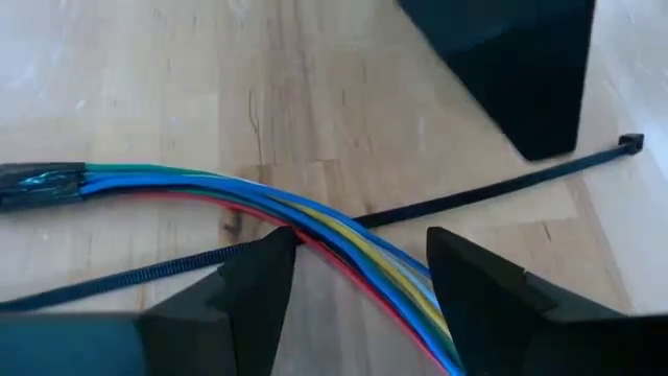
Question: how far to strafe and how far to raise or lower to aim at the black ziptie at column 501, row 188
Roughly is fine.
Answer: 53 mm to the right, then 11 mm up

Question: What's the forward offset of the black ziptie at column 501, row 188 from the fingertips along the tool axis? Roughly is fine.
Answer: 23 mm

